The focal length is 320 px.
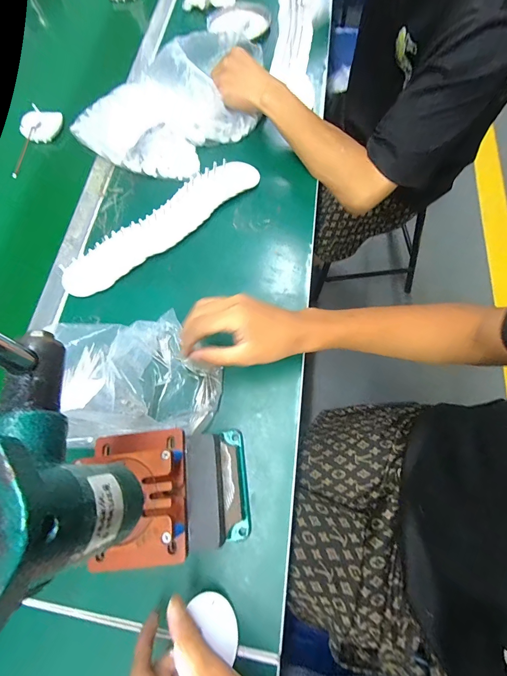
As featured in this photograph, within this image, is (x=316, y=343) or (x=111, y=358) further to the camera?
(x=111, y=358)

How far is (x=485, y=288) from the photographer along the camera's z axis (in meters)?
1.29

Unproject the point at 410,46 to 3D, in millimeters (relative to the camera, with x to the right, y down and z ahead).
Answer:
(233, -430, 470)

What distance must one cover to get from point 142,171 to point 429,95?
16.51 inches

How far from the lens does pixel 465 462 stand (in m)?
0.33

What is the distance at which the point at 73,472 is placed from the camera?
14.7 centimetres

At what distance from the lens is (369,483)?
46.7cm

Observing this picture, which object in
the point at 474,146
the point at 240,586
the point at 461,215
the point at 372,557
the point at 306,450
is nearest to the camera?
the point at 240,586

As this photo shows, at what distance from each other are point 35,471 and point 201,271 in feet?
1.16

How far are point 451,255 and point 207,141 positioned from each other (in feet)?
3.84

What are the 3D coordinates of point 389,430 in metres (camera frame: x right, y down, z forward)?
(0.214, 0.146, 0.501)

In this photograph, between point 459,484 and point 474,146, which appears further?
point 474,146

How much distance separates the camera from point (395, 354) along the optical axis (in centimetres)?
39.2

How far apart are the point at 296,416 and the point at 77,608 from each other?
29.3 cm

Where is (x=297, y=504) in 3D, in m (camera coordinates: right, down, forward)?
(0.063, 0.237, 0.453)

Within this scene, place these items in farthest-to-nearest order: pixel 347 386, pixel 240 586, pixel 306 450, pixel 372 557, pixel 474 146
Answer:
pixel 347 386 > pixel 474 146 > pixel 306 450 > pixel 372 557 > pixel 240 586

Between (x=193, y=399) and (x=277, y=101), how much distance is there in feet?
1.43

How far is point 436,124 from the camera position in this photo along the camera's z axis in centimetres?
41.0

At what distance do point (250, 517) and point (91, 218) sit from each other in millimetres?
483

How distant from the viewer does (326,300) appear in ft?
4.11

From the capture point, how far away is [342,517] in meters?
0.45

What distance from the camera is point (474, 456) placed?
0.32 metres
